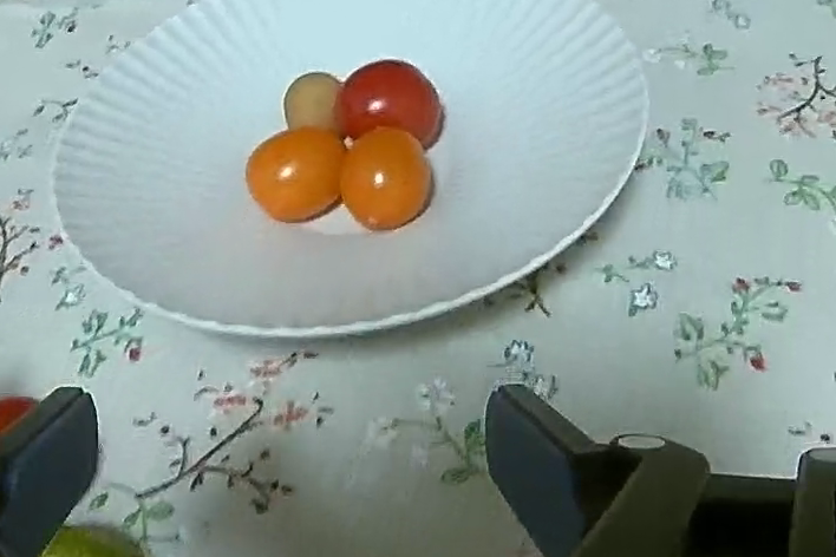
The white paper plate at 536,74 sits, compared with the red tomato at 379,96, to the right in the photo.
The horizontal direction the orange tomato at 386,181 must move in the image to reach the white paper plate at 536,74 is right.
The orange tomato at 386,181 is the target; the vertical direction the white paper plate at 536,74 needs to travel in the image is down.
